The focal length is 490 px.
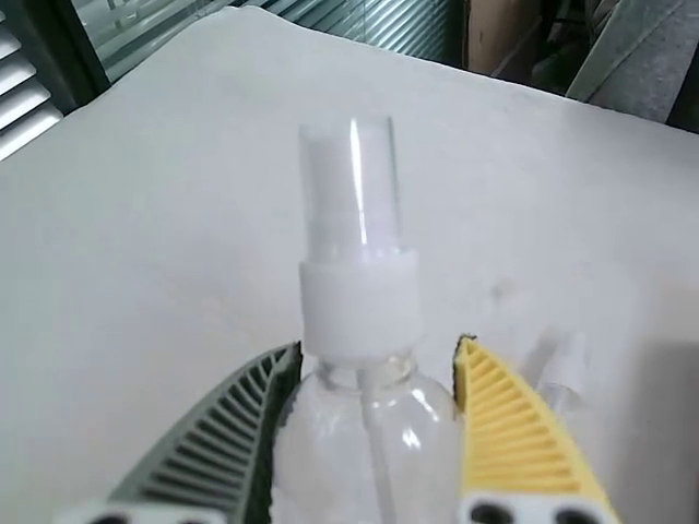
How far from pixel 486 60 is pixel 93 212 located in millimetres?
1124

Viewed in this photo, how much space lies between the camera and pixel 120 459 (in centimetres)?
26.3

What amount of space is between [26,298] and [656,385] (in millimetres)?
389

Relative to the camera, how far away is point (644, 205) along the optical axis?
0.342 metres

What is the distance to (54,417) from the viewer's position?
28.0 centimetres

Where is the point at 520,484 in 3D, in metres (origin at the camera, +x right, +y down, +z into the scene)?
(0.034, 0.044, 0.099)

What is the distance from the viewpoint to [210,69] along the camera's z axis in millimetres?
499

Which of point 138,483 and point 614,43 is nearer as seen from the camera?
point 138,483

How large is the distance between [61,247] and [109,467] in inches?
6.84

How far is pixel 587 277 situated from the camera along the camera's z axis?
31.1cm

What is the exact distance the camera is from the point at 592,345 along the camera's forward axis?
0.282 metres

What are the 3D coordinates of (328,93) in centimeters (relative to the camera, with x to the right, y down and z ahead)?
(-2.1, -15.9, 46.1)

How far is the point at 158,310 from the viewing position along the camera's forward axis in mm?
319

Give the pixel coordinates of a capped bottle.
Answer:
(355,295)

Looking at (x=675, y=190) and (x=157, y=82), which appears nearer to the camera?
(x=675, y=190)

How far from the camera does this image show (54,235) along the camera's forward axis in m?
0.364

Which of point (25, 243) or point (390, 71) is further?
point (390, 71)

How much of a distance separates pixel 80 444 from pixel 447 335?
21.3cm
